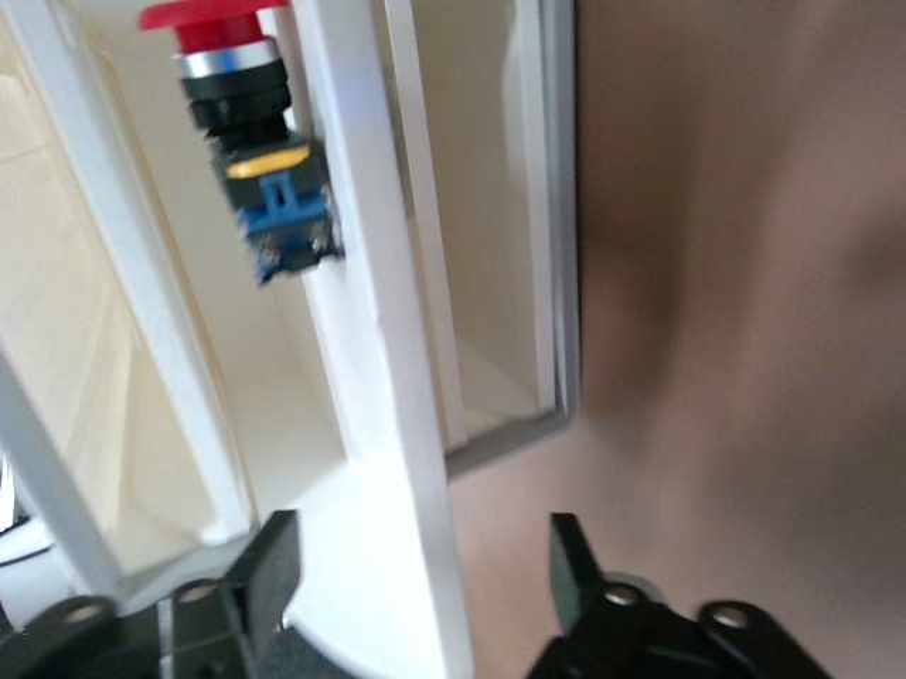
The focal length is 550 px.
**Question:** Is the red-capped button leftwards compared to the claw?
A: Yes B: No
**Answer:** A

**Question:** how far ahead along the gripper direction is the red-capped button
Answer in millimetres.
**Answer:** 12 millimeters

